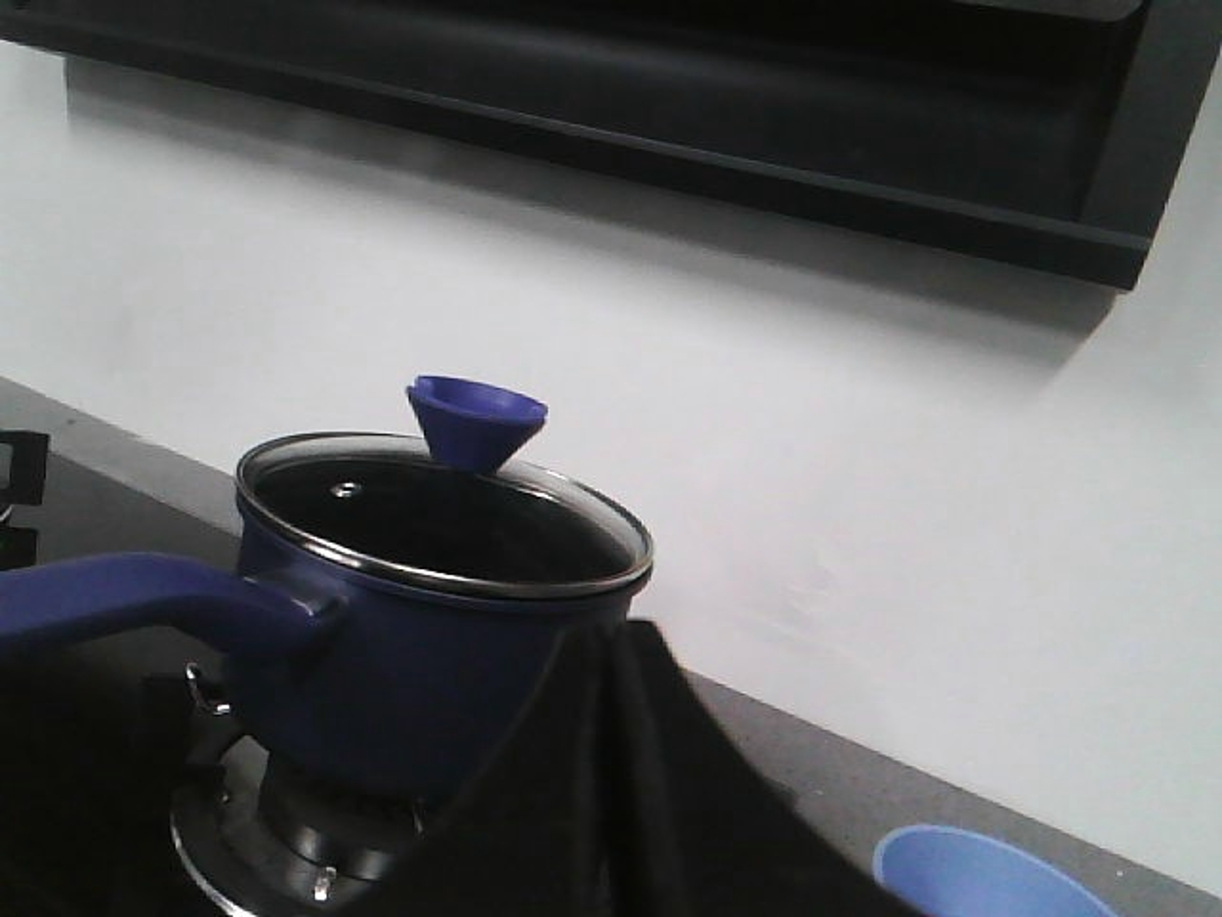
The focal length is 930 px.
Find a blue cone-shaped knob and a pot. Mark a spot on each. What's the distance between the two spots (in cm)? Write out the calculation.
Blue cone-shaped knob: pixel (478, 417), depth ≈ 37.4 cm
Pot: pixel (411, 633), depth ≈ 32.2 cm
Gap in the image plane ≈ 7.7 cm
Depth gap = 37.4 - 32.2 = 5.2 cm
Straight-line distance = √(gap in the image plane² + depth gap²) = √(7.7² + 5.2²) = 9.3 cm
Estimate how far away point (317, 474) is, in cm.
38.3
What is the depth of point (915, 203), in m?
0.511
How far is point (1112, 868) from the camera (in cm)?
52.0
